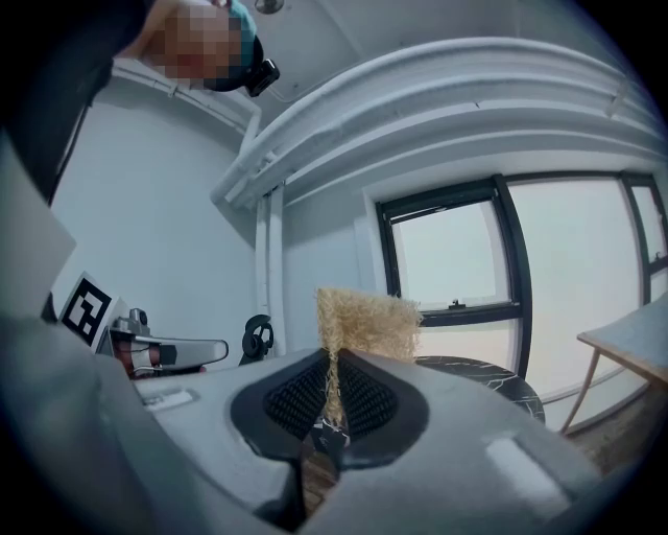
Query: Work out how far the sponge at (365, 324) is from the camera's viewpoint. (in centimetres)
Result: about 10.0 cm
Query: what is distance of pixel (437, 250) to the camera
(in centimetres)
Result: about 100.2 cm
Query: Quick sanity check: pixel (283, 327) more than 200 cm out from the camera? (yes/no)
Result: no
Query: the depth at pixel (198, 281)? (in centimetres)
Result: about 97.5 cm
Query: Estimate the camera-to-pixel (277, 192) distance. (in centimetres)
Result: about 112.5 cm
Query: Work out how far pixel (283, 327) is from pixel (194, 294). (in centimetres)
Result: about 72.8 cm
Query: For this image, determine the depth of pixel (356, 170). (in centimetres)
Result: about 100.0 cm
